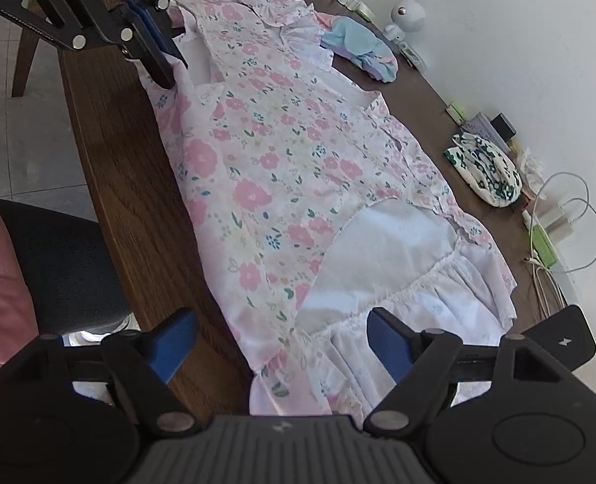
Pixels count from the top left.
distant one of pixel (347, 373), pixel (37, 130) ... pixel (37, 130)
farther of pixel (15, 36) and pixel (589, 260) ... pixel (15, 36)
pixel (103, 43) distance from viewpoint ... 0.15 meters
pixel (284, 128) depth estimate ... 0.29 meters
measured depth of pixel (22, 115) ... 0.90 meters
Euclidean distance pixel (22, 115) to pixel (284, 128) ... 1.13 meters
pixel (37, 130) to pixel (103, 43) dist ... 1.10 meters
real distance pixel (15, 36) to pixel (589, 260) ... 2.04 meters
